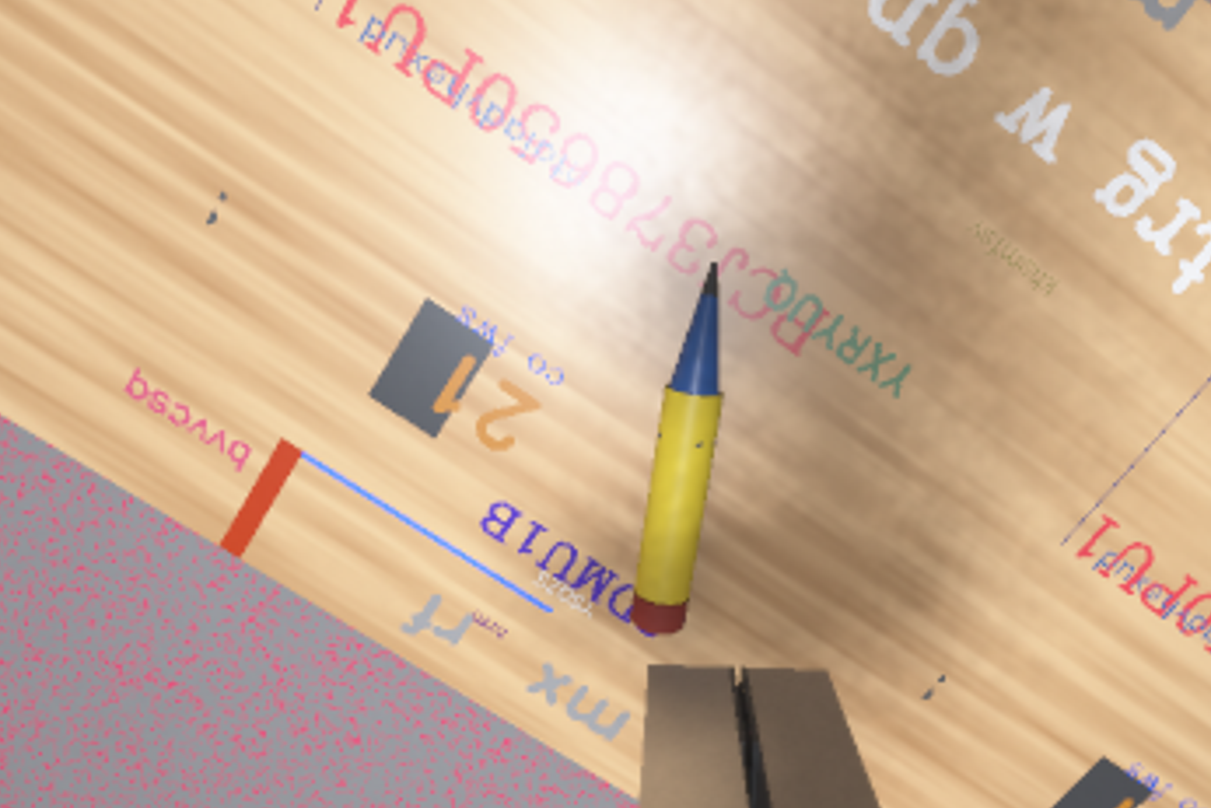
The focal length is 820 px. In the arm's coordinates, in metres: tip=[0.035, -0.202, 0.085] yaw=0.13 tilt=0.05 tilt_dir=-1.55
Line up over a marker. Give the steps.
Marker: pixel (680, 473)
Spot straight below the gripper: (709, 499)
Gap right in the picture ≈ -0.008 m
Gap up in the picture ≈ 0.011 m
Picture right, in the arm's axes = (cos(yaw), sin(yaw)) = (cos(0.13), sin(0.13)) = (0.992, 0.130)
Picture up, in the arm's axes = (-sin(yaw), cos(yaw)) = (-0.130, 0.992)
Move = gap right * picture right + gap up * picture up = -0.008 * (0.992, 0.130) + 0.011 * (-0.130, 0.992) = (-0.009, 0.010) m
Target = tip + move = (0.035, -0.202) + (-0.009, 0.010) = (0.026, -0.192) m
Distance to move = sqrt((-0.009)^2 + 0.010^2) = 0.013 m
Lined up before moving (within 0.02 m)? 0.013 < 0.02, so yes
